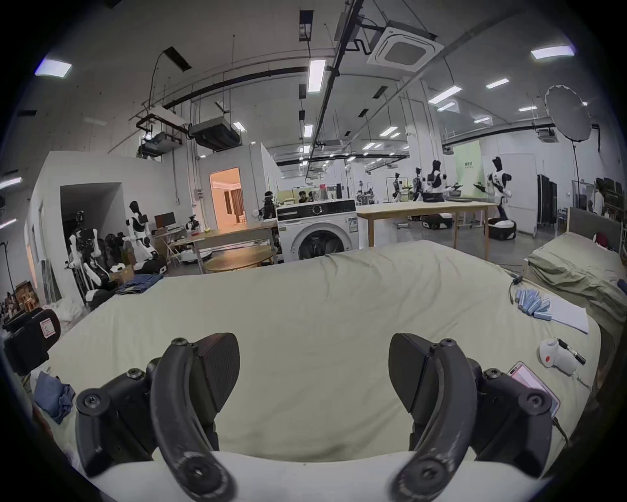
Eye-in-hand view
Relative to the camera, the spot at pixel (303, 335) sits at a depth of 1.3 feet.
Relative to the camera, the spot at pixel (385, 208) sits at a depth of 4.9 feet.
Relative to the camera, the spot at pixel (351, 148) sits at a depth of 24.2 feet.
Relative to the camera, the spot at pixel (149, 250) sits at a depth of 8.8 feet.
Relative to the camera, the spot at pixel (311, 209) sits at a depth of 4.2 feet.
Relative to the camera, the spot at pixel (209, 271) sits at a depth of 5.3 feet.
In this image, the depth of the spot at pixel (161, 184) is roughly 14.0 feet.
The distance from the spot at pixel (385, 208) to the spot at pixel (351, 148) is 24.0 feet.
